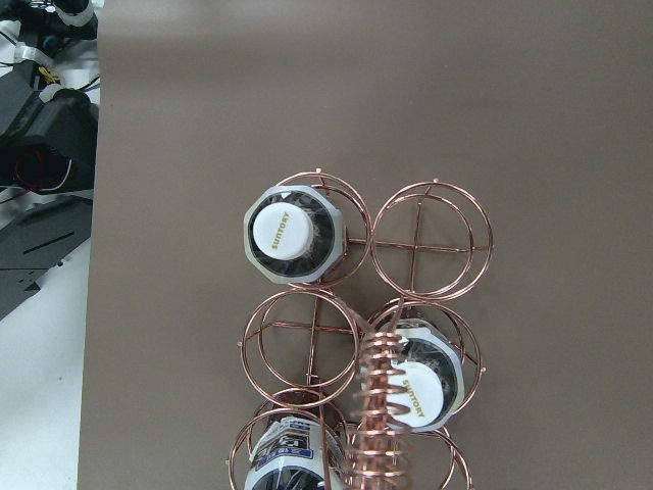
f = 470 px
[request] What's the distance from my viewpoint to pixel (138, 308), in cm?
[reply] 46.8 cm
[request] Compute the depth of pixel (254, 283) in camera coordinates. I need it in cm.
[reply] 46.2 cm
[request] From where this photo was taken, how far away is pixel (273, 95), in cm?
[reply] 46.9 cm
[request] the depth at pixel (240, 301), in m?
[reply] 0.463 m
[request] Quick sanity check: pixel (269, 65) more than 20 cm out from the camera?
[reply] yes
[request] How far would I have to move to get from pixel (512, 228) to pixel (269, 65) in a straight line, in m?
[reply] 0.283 m
